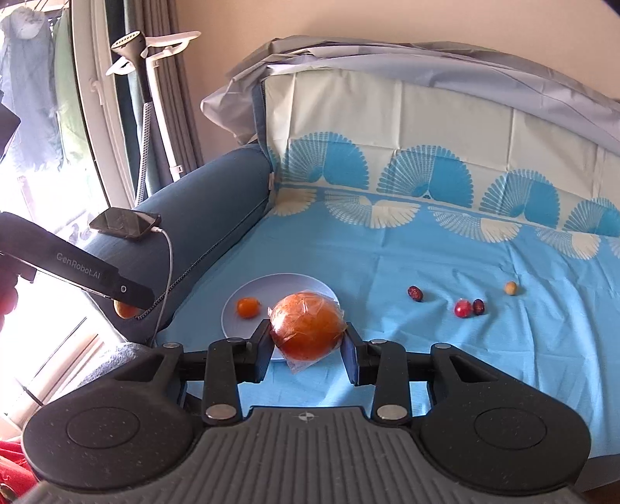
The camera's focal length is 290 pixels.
[request] In the real world, how wide is the orange fruit @ 309,326 in centimeters?
[reply] Around 3.2 centimetres
[request] So how far is the garment steamer @ 132,48 from the red cherry-like fruit @ 479,305 in centimeters?
[reply] Around 106.2 centimetres
